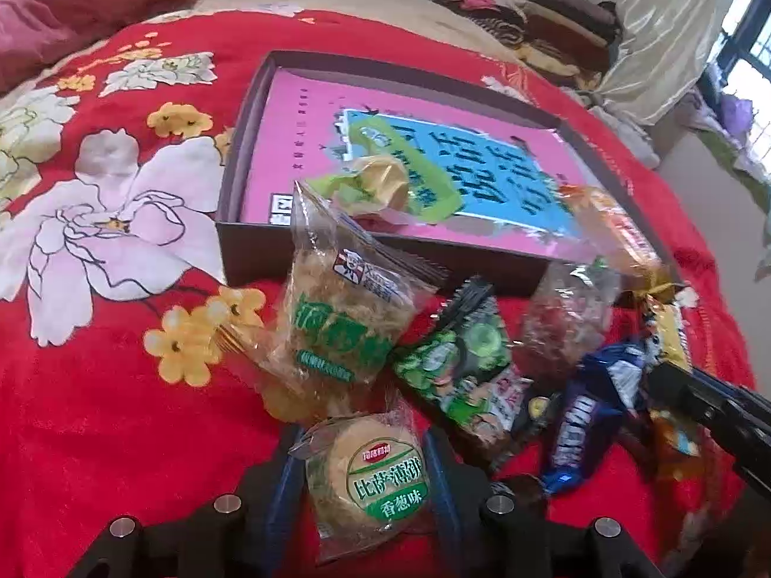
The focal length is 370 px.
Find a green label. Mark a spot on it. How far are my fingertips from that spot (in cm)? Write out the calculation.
Where the fingertips would meet: pixel (368, 436), depth ≈ 13.1 cm
Green label: pixel (308, 359), depth ≈ 10.4 cm
Ahead = object depth - fingertip depth = 10.4 - 13.1 = -2.7 cm
Right of the fingertips ≈ -1.7 cm
Down from the fingertips ≈ -3.0 cm
Straight-line distance = sqrt(ahead^2 + right^2 + down^2) = sqrt((-2.7)^2 + (-1.7)^2 + (-3.0)^2) = 4.4 cm
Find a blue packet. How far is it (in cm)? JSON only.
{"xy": [599, 396], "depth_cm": 11.7}
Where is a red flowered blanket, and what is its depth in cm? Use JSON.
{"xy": [69, 393], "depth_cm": 9.6}
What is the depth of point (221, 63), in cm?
23.4
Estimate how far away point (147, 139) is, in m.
0.167
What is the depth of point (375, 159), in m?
0.158
